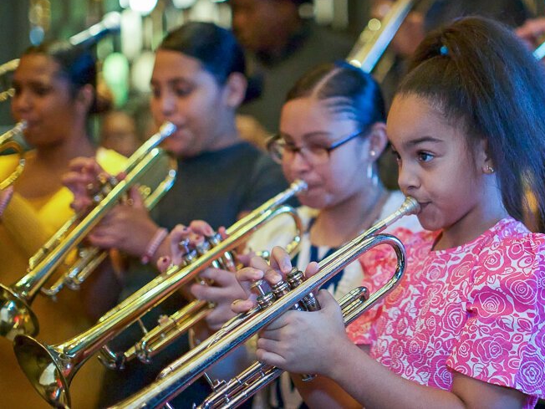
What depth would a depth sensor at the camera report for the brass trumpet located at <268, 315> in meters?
1.26 meters
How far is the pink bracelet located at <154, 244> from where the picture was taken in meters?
1.72 meters
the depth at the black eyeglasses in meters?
1.61 meters
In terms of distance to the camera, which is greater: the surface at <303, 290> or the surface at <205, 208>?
The surface at <205, 208>
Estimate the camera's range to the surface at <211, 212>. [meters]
1.81 meters
